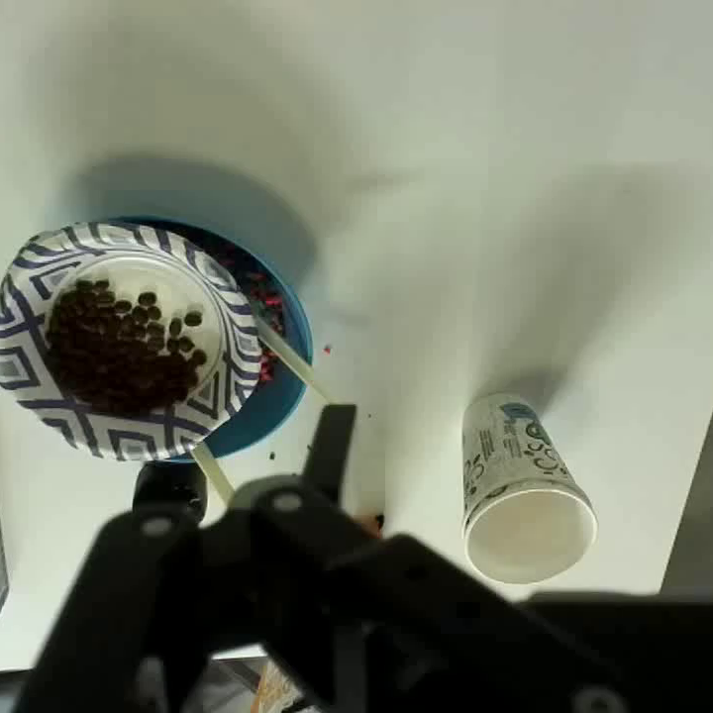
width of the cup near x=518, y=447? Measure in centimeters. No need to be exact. 8cm
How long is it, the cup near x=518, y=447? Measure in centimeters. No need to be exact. 13cm
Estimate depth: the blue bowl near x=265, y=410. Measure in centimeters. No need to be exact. 49cm
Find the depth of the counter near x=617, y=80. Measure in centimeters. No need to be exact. 45cm
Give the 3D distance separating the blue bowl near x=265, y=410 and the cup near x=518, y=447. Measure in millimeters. 176mm
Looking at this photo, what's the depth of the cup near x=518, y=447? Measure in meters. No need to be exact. 0.51m
